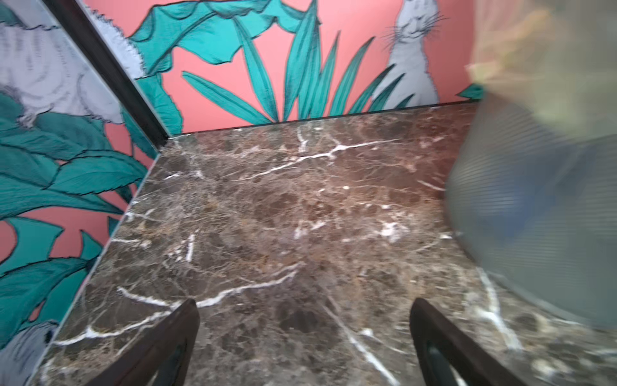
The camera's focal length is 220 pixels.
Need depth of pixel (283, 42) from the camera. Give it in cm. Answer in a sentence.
The distance from the camera to pixel (283, 42) is 37.8 centimeters.
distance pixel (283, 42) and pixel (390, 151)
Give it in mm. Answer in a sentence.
Measured point to point, pixel (283, 42) and pixel (390, 151) are 255 millimeters apart.
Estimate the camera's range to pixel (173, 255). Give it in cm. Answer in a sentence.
The z-distance from the camera to pixel (173, 255) is 29.3 centimeters.
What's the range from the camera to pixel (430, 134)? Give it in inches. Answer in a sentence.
Pixel (430, 134) has a depth from the camera of 14.7 inches.
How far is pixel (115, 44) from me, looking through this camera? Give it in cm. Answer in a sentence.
Looking through the camera, pixel (115, 44) is about 37.8 centimeters away.
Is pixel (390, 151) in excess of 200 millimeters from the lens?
yes
